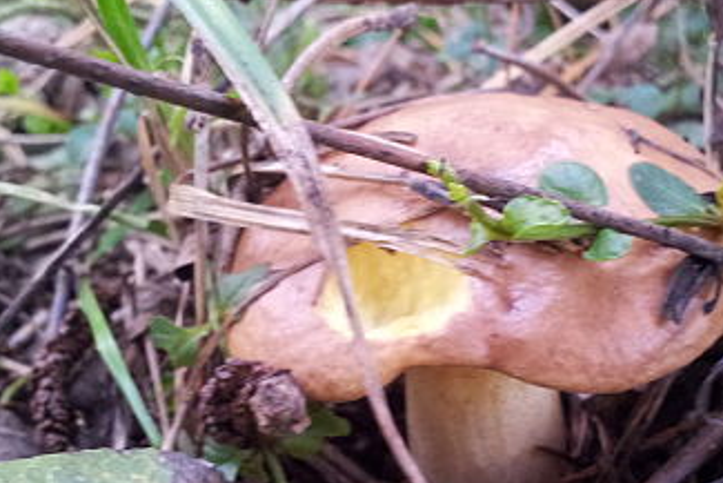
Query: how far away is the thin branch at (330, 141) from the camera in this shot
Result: ~10.5 inches
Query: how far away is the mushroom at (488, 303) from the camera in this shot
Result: ~10.1 inches
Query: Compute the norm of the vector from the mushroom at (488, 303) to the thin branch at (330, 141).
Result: ~1.3 inches
